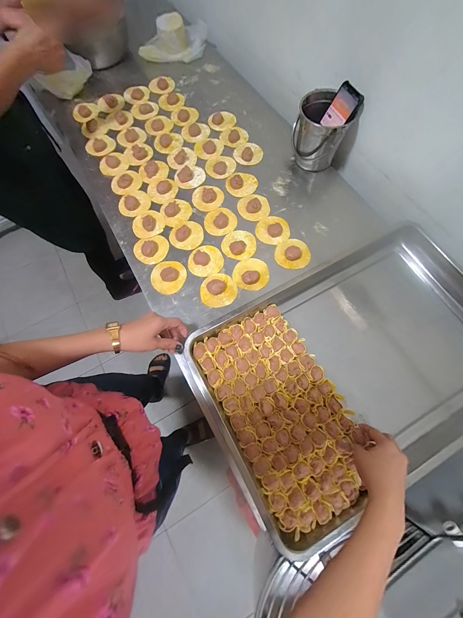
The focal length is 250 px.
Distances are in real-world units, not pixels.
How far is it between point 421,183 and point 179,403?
1219mm

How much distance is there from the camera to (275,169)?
66.8cm

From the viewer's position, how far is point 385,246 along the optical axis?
1.885ft

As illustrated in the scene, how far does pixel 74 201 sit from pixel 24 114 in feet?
1.074

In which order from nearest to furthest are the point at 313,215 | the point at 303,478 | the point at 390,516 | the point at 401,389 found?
the point at 390,516 → the point at 303,478 → the point at 401,389 → the point at 313,215

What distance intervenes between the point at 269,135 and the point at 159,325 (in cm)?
63.6

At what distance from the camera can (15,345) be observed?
350 mm

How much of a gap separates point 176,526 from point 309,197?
4.402ft

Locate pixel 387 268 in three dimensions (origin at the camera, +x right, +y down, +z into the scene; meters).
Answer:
(0.361, -0.095, 0.579)

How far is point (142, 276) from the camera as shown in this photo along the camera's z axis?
584 mm

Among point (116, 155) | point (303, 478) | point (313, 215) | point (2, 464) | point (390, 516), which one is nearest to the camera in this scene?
point (2, 464)

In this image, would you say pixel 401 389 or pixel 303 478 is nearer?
pixel 303 478

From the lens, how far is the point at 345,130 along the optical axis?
0.602 m

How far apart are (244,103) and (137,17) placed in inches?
28.40

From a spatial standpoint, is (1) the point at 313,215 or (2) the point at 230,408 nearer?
(2) the point at 230,408

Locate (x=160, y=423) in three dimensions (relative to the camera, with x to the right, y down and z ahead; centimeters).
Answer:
(-33.1, 53.2, 118.8)

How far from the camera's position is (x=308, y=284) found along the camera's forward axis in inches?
21.69

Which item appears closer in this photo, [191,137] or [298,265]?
[298,265]

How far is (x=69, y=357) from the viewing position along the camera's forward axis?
38.1 cm

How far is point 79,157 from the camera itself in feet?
2.346

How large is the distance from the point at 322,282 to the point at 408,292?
201 millimetres

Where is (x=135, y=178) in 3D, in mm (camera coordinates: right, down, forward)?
(-262, -357, 674)

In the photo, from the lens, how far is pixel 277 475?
425mm
